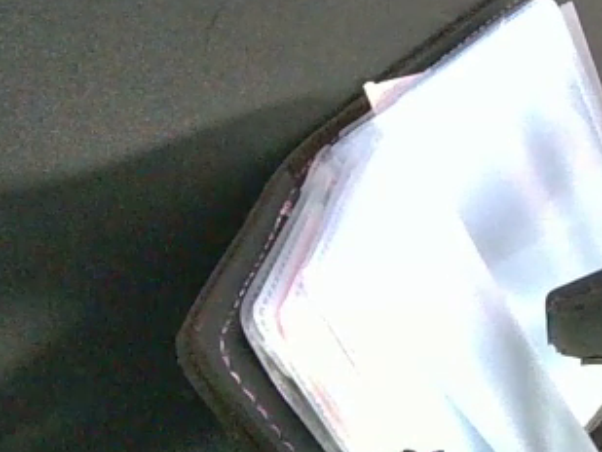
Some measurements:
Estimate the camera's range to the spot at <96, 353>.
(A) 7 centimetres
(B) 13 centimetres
B
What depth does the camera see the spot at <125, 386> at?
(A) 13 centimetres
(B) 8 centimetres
A
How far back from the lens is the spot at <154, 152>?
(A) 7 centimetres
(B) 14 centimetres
B
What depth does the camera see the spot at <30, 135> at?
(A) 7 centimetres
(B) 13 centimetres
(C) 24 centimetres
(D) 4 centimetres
B
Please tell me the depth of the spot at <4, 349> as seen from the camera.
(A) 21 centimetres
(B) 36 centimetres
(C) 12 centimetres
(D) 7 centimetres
C
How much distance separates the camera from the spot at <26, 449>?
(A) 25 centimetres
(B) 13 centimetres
B
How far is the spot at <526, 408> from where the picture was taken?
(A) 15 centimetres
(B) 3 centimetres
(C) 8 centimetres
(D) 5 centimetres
A
